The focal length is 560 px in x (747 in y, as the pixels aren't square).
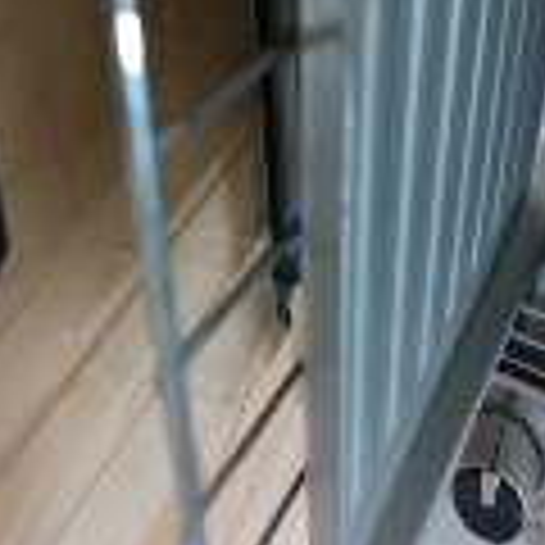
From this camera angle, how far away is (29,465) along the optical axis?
151 mm

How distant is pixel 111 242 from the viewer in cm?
16.2

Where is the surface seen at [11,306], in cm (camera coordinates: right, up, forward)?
(-6.2, -0.6, 13.5)

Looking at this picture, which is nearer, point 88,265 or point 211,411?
point 88,265

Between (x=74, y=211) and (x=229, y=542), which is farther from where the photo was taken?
(x=229, y=542)

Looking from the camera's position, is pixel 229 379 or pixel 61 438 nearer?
pixel 61 438

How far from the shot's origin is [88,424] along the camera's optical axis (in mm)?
169

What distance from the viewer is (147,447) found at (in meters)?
0.199

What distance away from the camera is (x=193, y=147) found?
18.9 centimetres

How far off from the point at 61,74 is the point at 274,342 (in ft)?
0.571

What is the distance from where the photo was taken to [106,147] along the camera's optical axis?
0.501 ft

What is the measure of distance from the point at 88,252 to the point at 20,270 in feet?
0.072

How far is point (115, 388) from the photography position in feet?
0.582

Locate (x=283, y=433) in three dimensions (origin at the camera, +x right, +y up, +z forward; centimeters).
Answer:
(0.7, -7.1, 33.1)

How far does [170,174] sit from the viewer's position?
0.180 meters
